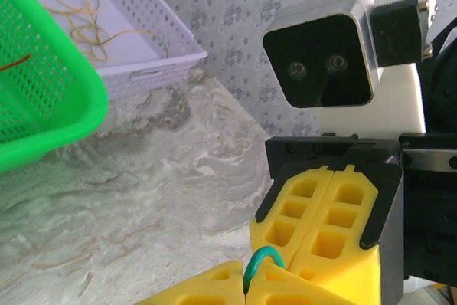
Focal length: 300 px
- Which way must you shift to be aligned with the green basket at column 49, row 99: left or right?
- Left.
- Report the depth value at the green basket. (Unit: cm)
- Roughly 32.3cm.
